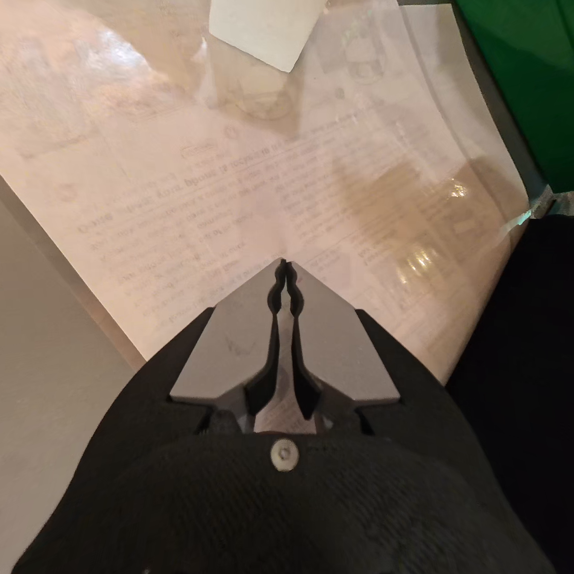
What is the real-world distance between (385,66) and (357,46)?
0.088ft

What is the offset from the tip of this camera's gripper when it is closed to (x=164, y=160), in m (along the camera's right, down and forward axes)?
(-0.064, -0.051, -0.026)

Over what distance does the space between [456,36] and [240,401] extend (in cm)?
33.4

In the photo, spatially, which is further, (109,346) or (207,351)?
(109,346)

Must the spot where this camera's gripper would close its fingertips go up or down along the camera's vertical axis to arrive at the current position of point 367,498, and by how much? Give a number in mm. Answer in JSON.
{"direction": "down", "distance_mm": 54}

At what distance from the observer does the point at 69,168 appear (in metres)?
0.111

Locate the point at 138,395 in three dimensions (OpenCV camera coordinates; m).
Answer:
(-0.040, 0.029, 0.065)

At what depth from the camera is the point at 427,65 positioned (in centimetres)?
19.9

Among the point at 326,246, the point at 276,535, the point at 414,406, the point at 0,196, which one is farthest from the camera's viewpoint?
the point at 326,246

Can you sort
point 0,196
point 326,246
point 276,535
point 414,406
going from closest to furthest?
point 276,535 → point 414,406 → point 0,196 → point 326,246

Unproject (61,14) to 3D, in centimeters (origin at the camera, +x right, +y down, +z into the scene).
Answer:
(-10.2, -12.3, 10.9)

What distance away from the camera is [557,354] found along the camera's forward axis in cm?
15.8

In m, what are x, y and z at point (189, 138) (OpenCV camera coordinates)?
(-0.053, -0.081, 0.131)

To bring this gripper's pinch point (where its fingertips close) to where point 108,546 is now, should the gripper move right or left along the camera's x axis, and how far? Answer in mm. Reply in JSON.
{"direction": "left", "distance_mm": 28}

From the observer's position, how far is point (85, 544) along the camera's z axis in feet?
0.129

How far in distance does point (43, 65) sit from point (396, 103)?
213 mm

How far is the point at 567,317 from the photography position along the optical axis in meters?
0.168

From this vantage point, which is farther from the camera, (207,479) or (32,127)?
(32,127)

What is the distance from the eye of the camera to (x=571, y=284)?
18.0 centimetres

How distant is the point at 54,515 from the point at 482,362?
0.781ft

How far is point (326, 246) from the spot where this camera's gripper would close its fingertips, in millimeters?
31

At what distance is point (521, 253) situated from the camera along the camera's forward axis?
223 millimetres

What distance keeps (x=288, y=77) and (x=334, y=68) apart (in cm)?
3.9

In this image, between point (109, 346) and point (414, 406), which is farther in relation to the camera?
point (109, 346)

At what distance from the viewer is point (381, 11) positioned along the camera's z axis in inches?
7.11

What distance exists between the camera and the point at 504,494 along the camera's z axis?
13.9cm

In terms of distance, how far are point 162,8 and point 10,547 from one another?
263mm
